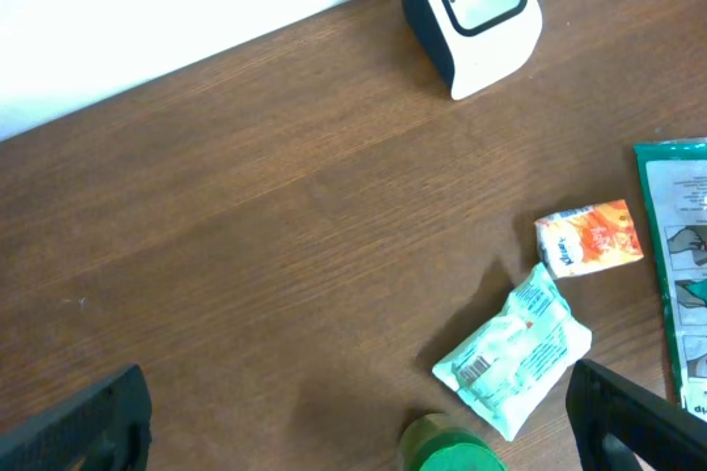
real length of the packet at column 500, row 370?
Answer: ~112 mm
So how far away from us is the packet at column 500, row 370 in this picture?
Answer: ~341 mm
